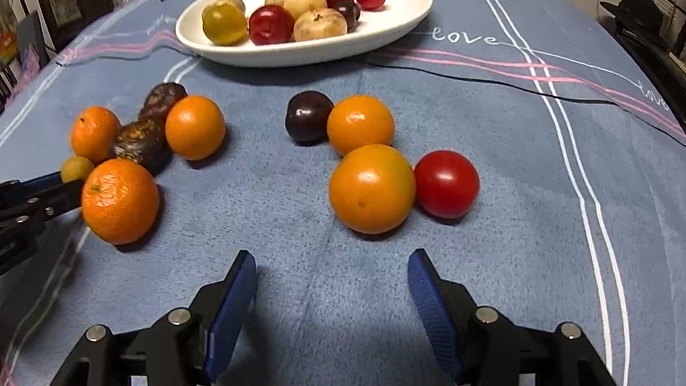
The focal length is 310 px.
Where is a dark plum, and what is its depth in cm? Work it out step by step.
Position in the image: (308, 122)
Opposite edges: (302, 145), (313, 90)
Apparent size = sqrt((313 - 302)**2 + (145 - 90)**2) = 56 px
Actual size ~ 3.3 cm
Distance = focal length * actual size / apparent size = 310 * 3.3 / 56 = 18.3 cm
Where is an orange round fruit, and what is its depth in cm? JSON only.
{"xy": [371, 188], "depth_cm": 11.9}
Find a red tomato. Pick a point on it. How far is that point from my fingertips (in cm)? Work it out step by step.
Where the fingertips would meet: pixel (336, 262), depth ~ 12.9 cm
Red tomato: pixel (446, 183), depth ~ 12.7 cm
Forward = object depth - fingertip depth = 12.7 - 12.9 = -0.2 cm
Right of the fingertips ~ 4.8 cm
Down from the fingertips ~ -3.5 cm
Total distance = sqrt(forward**2 + right**2 + down**2) = sqrt((-0.2)**2 + 4.8**2 + (-3.5)**2) = 5.9 cm
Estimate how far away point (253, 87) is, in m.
0.217
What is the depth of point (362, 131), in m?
0.148
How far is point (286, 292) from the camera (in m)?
0.123
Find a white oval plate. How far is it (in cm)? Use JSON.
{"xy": [288, 57], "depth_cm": 19.7}
